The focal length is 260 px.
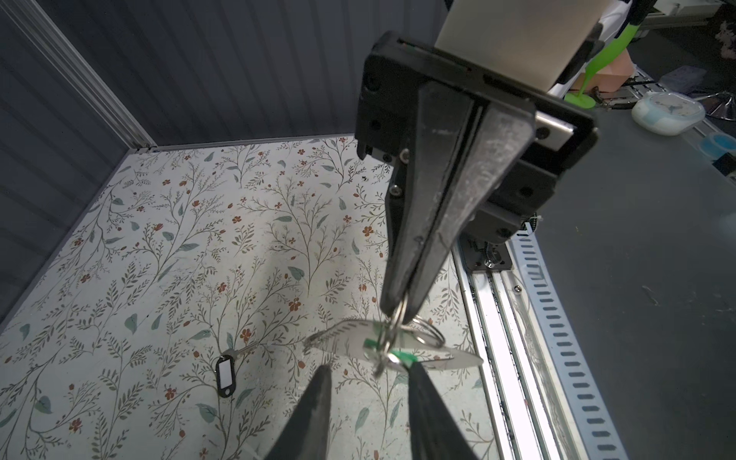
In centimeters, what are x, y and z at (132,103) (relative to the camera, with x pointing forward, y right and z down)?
(61.2, -56.0, -28.1)

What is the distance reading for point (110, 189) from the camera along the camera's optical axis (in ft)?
1.822

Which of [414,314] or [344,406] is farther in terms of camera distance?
[344,406]

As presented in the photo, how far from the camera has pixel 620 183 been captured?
472 millimetres

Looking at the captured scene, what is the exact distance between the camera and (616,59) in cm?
61.2

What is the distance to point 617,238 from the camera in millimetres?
411

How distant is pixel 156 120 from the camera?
0.646 meters

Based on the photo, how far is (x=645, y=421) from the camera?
11.34 inches

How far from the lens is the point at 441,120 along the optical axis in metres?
0.095

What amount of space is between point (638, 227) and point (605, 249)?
7.6 cm

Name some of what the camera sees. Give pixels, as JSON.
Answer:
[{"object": "keyring", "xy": [346, 339]}]

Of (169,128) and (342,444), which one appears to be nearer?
(342,444)

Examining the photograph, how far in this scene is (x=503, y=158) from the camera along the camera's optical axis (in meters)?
0.091

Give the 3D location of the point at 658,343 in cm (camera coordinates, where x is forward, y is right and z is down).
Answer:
(32.8, 37.0, 13.4)

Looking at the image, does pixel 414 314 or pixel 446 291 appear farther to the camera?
pixel 446 291

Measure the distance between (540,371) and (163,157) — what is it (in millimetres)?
815

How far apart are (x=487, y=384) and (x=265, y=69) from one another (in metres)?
0.663

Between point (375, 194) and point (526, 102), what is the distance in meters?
0.401
